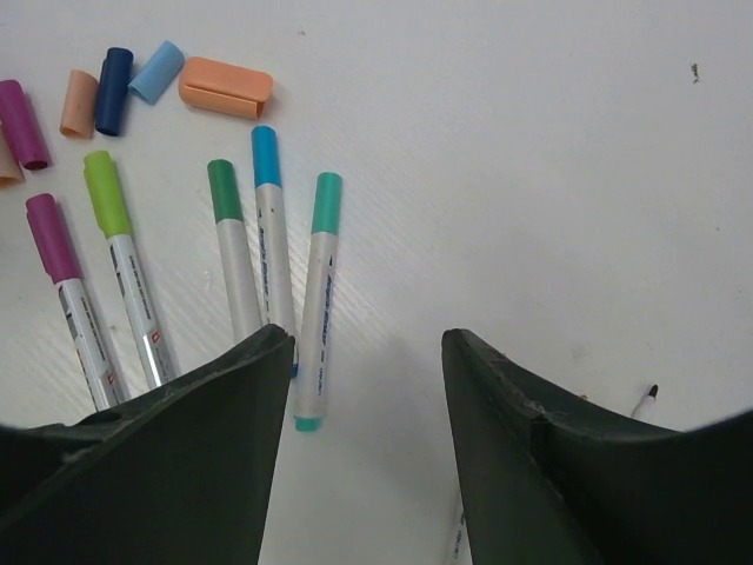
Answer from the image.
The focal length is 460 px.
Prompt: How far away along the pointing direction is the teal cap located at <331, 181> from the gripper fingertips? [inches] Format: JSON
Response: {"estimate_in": 3.9}

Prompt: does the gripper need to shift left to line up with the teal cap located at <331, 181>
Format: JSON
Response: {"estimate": true}

